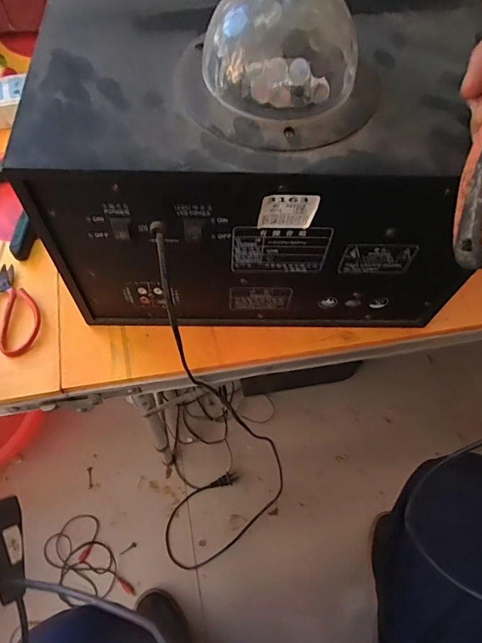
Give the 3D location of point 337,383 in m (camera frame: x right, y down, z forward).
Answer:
(0.212, 0.143, 0.944)

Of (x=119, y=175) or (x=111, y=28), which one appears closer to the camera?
(x=119, y=175)

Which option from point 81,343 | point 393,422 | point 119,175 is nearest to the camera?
point 119,175

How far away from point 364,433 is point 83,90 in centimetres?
82.2

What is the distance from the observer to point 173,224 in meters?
0.311

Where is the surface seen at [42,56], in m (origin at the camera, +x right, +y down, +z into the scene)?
(-0.136, -0.178, 0.312)

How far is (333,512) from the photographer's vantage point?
0.825 m

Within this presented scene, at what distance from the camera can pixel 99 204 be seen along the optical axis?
294mm

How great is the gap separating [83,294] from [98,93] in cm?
16.2

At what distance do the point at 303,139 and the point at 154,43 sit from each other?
141mm

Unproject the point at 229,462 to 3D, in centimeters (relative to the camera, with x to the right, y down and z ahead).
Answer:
(-2.4, 30.2, 87.5)

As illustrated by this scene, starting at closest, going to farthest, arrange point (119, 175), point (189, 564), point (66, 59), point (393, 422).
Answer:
point (119, 175) → point (66, 59) → point (189, 564) → point (393, 422)

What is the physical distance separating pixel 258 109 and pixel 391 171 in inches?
3.55

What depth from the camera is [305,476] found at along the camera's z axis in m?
0.856

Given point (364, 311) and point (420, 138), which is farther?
point (364, 311)

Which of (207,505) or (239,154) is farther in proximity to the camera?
(207,505)

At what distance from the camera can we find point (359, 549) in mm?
792

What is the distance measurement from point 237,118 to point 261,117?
0.60 inches

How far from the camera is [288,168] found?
273 mm

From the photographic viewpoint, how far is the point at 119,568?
76.7cm

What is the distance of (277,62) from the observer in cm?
26.7

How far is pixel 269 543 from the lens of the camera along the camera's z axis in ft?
2.663

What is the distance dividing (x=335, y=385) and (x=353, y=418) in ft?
0.265
